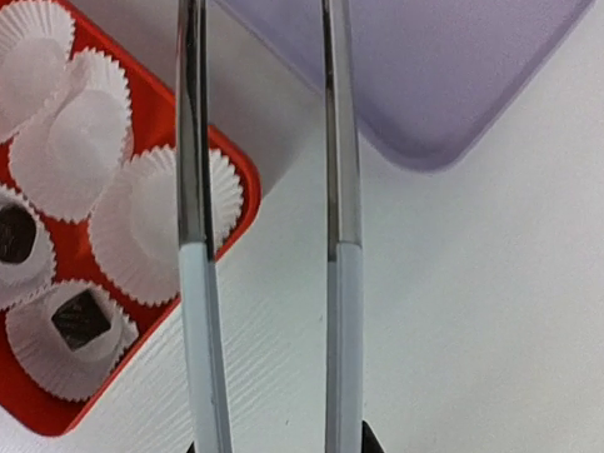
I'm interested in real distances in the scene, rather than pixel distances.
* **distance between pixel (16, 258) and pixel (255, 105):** 6.3 inches.
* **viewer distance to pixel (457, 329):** 9.9 inches.
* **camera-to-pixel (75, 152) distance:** 8.2 inches.
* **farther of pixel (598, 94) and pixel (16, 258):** Pixel (598, 94).
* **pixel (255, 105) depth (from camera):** 8.7 inches.
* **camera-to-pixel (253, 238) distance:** 9.1 inches.
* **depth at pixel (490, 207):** 9.5 inches.
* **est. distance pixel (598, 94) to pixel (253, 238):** 9.8 inches.
